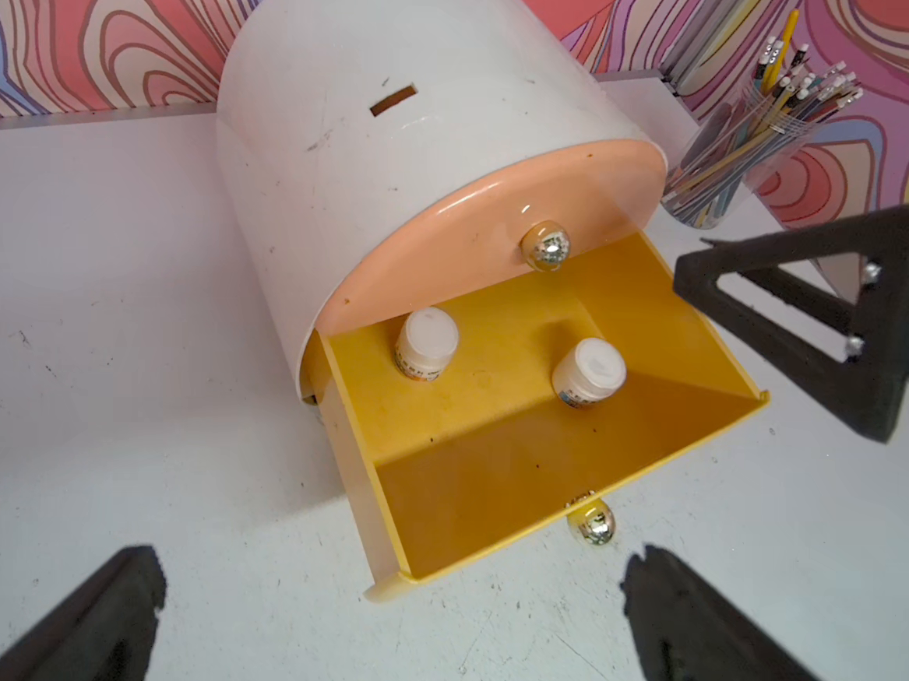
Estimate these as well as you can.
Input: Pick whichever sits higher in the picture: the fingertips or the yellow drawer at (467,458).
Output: The yellow drawer at (467,458).
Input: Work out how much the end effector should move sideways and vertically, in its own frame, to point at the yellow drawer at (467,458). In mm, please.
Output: 44 mm to the right, then 131 mm down.
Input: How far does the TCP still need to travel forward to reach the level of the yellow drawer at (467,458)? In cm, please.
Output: 16.3 cm.
